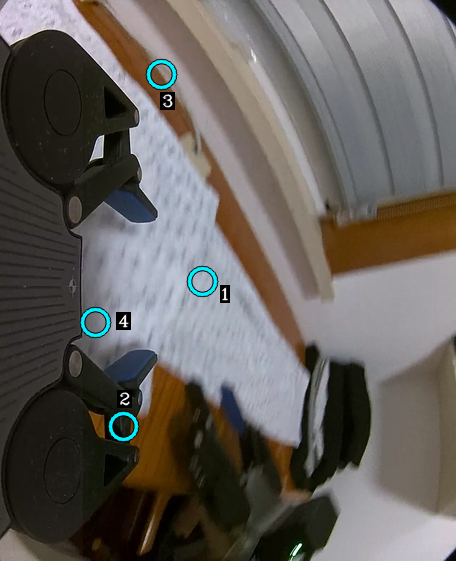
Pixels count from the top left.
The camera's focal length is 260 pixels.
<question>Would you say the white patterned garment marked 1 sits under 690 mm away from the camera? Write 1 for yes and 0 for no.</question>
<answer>1</answer>
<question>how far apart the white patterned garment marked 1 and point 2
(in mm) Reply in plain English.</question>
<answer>Best guess: 205 mm.</answer>
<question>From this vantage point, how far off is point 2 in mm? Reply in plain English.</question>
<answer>Depth: 82 mm.</answer>
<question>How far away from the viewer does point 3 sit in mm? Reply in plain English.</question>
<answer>About 283 mm.</answer>
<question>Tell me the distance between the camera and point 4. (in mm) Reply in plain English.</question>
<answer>Roughly 158 mm.</answer>
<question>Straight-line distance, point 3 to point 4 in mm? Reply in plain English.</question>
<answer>356 mm</answer>
